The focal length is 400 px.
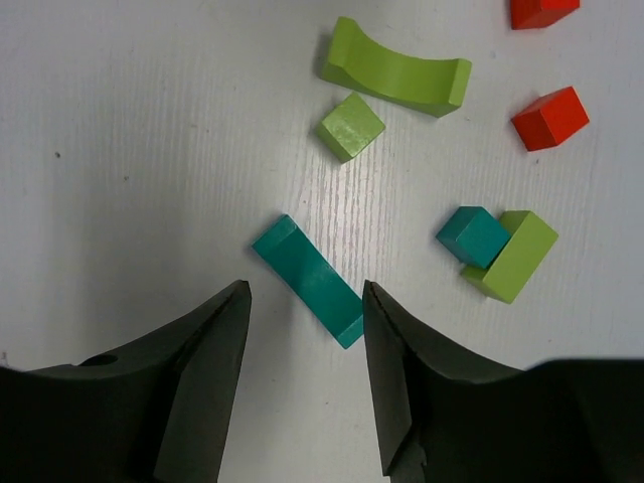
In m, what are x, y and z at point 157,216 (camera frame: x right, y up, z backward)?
(-0.089, 0.017, -0.211)

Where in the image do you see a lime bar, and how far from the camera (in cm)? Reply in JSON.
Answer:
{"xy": [513, 256], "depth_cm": 22.2}

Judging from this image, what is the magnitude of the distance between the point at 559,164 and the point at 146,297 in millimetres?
262

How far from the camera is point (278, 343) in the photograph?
0.750 ft

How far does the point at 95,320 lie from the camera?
0.211 m

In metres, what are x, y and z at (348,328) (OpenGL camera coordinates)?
(0.014, -0.043, -0.211)

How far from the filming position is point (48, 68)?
0.196m

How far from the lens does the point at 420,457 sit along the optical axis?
71 millimetres

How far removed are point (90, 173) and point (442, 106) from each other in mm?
190

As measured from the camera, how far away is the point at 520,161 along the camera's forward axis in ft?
0.800

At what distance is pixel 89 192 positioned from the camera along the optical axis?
205 mm

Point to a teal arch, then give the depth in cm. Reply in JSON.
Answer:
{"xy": [307, 280], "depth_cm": 21.7}

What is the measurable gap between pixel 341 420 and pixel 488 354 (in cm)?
10.3

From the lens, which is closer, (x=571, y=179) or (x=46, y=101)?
(x=46, y=101)

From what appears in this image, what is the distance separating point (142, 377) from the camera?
0.210ft

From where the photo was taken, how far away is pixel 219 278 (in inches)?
8.66

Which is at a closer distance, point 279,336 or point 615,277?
point 279,336

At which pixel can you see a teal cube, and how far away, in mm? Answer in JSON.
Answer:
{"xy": [473, 235], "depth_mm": 217}

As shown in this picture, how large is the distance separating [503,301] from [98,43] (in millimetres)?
260

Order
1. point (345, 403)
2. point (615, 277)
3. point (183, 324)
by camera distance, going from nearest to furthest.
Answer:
point (183, 324)
point (345, 403)
point (615, 277)
